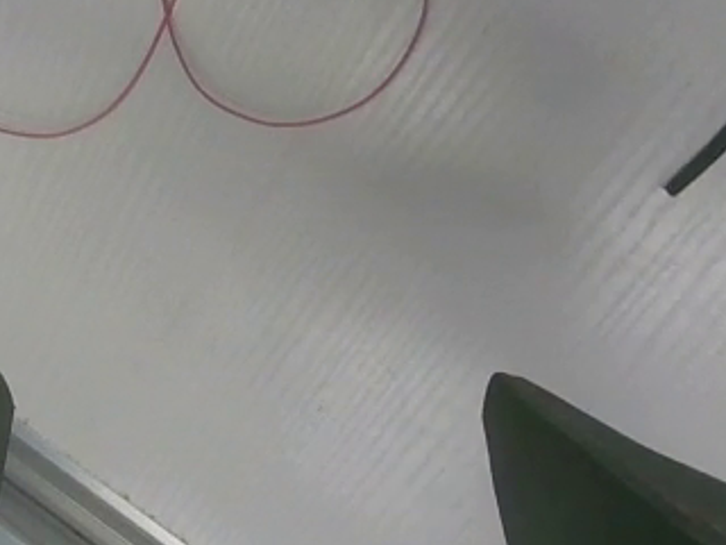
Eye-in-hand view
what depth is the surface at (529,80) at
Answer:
around 25.8 cm
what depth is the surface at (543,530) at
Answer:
around 12.7 cm
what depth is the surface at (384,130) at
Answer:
around 26.6 cm
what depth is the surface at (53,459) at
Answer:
around 30.3 cm
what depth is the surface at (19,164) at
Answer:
around 28.5 cm
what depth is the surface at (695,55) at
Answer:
around 25.1 cm
